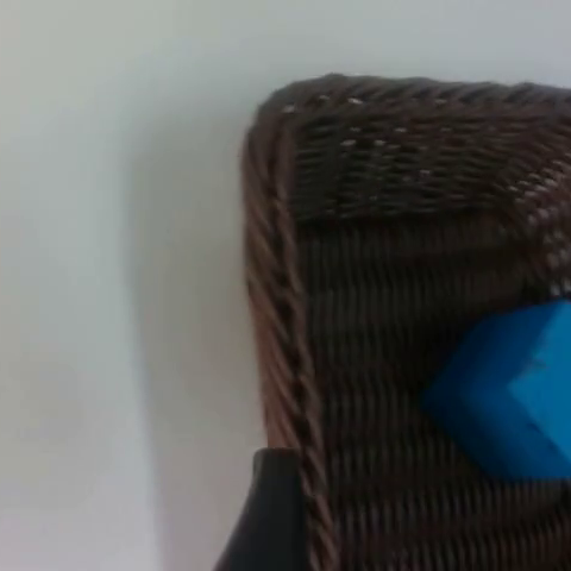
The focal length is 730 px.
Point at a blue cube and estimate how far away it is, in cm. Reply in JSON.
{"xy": [526, 394], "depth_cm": 26.8}
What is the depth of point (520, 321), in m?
0.296
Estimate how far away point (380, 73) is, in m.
0.359
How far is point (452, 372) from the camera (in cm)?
31.1
